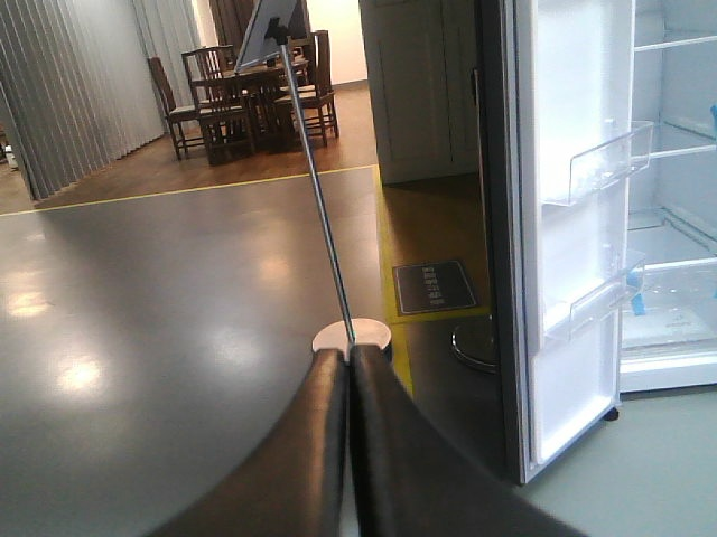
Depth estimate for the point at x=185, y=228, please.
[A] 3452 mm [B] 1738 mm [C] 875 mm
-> A
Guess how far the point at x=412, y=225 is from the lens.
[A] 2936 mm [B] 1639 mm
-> A
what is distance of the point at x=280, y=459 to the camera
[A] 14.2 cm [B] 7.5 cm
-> B
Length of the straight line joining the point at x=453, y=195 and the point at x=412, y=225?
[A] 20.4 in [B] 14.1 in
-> A
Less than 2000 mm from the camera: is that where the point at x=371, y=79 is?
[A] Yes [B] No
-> B
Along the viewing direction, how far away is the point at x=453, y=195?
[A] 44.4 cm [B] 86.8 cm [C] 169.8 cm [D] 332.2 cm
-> D
